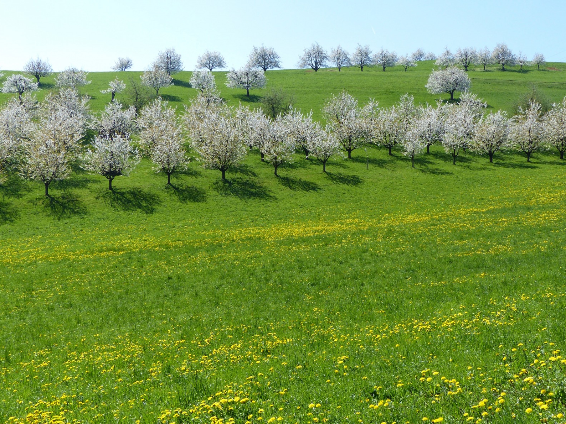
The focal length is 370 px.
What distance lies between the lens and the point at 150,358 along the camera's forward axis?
44.2 feet

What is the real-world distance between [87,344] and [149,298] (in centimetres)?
632

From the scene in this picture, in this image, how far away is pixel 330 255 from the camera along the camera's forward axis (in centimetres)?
2914

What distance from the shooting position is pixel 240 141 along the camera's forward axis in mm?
68062

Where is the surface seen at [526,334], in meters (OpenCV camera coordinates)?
(6.65, 3.34, 9.47)

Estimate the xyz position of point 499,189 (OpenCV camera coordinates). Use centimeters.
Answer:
(3221, -333, 5284)

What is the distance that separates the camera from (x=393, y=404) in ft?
23.0

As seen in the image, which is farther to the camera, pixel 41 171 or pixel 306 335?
pixel 41 171

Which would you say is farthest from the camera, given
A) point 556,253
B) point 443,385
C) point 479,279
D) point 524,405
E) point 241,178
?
point 241,178

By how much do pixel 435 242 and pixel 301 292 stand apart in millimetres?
14525

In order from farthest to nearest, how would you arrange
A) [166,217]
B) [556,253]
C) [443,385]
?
1. [166,217]
2. [556,253]
3. [443,385]

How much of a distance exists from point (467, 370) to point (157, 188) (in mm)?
58676

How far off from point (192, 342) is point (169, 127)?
63035mm

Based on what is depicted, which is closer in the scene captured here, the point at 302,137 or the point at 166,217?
the point at 166,217

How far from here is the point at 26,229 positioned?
151ft

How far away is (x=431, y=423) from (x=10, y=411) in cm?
1084

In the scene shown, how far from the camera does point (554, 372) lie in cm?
652

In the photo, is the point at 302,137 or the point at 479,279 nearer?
the point at 479,279

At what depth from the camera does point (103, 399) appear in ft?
33.7

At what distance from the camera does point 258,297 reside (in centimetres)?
2119

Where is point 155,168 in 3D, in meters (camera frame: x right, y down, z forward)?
(-22.51, -7.63, 66.64)

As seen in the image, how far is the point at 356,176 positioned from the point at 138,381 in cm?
5890

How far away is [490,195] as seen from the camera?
4941cm
